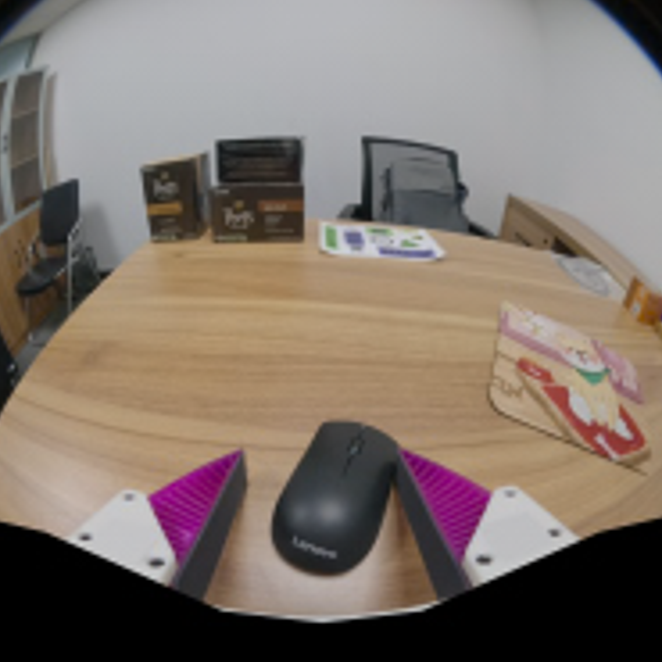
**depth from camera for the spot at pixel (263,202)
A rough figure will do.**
17 inches

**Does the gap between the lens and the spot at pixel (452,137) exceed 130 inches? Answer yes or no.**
no

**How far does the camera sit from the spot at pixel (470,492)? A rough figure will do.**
4 inches

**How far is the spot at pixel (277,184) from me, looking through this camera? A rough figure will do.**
17 inches

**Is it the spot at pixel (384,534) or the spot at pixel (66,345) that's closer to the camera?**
the spot at pixel (384,534)

